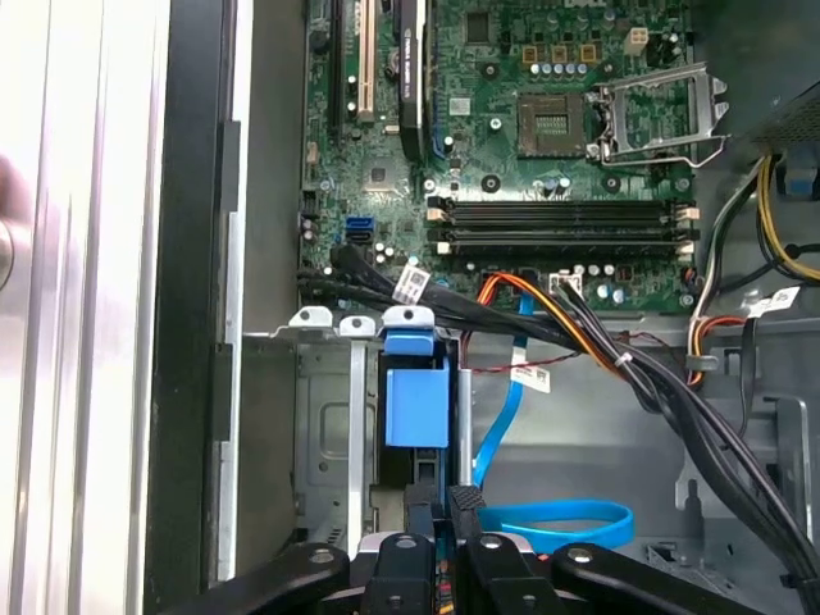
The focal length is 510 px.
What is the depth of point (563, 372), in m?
0.327
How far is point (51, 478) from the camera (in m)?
0.341
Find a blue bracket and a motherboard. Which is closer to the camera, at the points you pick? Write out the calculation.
Blue bracket: pixel (417, 406), depth ≈ 17.3 cm
Motherboard: pixel (459, 160), depth ≈ 32.0 cm
Compare the depths: 17.3 < 32.0
Answer: blue bracket
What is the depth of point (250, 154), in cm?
18.4
